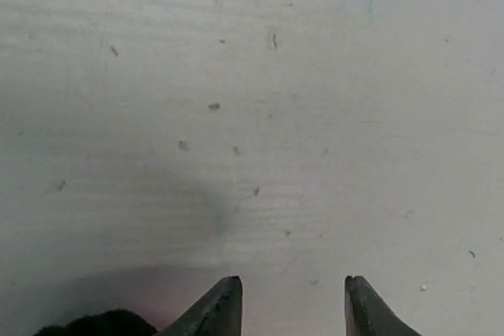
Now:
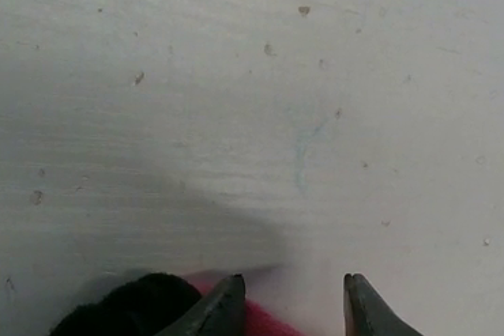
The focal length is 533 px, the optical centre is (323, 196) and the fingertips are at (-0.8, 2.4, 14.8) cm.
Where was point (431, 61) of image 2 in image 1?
[347, 133]
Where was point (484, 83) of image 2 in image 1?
[406, 145]
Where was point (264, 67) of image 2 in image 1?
[180, 160]
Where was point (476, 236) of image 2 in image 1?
[411, 283]
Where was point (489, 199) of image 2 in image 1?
[422, 248]
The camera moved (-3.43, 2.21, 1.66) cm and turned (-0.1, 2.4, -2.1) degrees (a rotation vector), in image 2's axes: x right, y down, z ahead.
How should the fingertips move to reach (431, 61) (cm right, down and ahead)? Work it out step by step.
In image 1: (347, 133)
Lens distortion: small
Corrected for the turn = (347, 133) rotated by (0.1, -2.4, 2.1) degrees = (327, 133)
Disparity in x = 327 − 431 = -104 px
Pixels from centre = 327 − 323 = 4 px
Depth = (focal length × move right − pixels from centre × move ahead) ÷ disparity = (533 × (-3.43) − 4 × 1.66) ÷ (-104) = (-1828.19 − 6.64) ÷ (-104) = -1834.83 ÷ (-104) = 17.6 cm
Right of the camera = (x − centre x) × depth ÷ focal length = (431 − 323) × 17.6 ÷ 533 = 3.6 cm
Down from the camera = (y − centre y) × depth ÷ focal length = (61 − 196) × 17.6 ÷ 533 = -4.5 cm
Offset = (right, down, depth) − fingertips = (3.6, -4.5, 17.6) − (-0.8, 2.4, 14.8) = (4.4, -6.9, 2.8) cm
Between the fingers? no
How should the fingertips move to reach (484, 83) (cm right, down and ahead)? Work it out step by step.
In image 1: (406, 145)
Lens distortion: small
Corrected for the turn = (406, 145) rotated by (0.1, -2.4, 2.1) degrees = (385, 147)
Disparity in x = 385 − 484 = -99 px
Pixels from centre = 385 − 323 = 62 px
Depth = (focal length × move right − pixels from centre × move ahead) ÷ disparity = (533 × (-3.43) − 62 × 1.66) ÷ (-99) = (-1828.19 − 102.92) ÷ (-99) = -1931.11 ÷ (-99) = 19.5 cm
Right of the camera = (x − centre x) × depth ÷ focal length = (484 − 323) × 19.5 ÷ 533 = 5.9 cm
Down from the camera = (y − centre y) × depth ÷ focal length = (83 − 196) × 19.5 ÷ 533 = -4.1 cm
Offset = (right, down, depth) − fingertips = (5.9, -4.1, 19.5) − (-0.8, 2.4, 14.8) = (6.7, -6.5, 4.7) cm
Between the fingers? no
